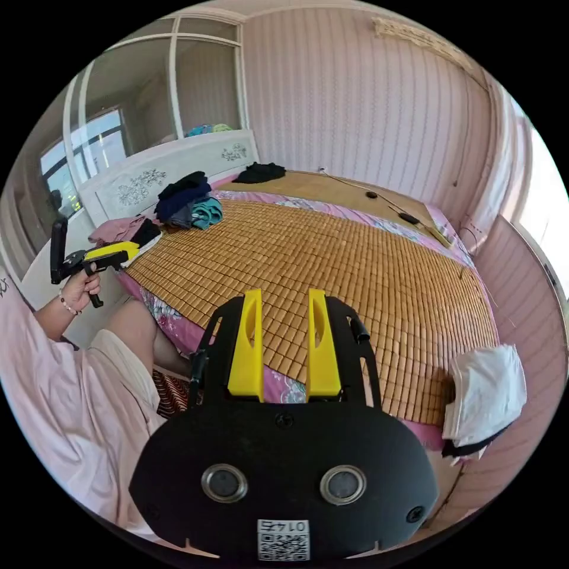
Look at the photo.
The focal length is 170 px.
Which has the larger distance to the camera, the point at (331, 267) or the point at (141, 336)?

point at (331, 267)

Which is nearer in depth, the point at (411, 390) or the point at (307, 147)?

point at (411, 390)

Which one's further back, the point at (324, 215) or the point at (287, 384)?

point at (324, 215)

